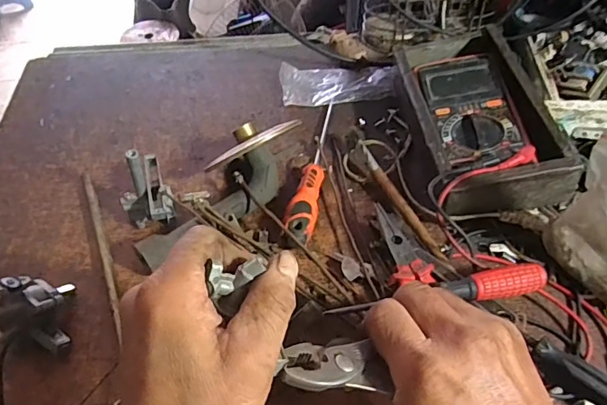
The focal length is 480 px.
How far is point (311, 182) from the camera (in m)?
0.453
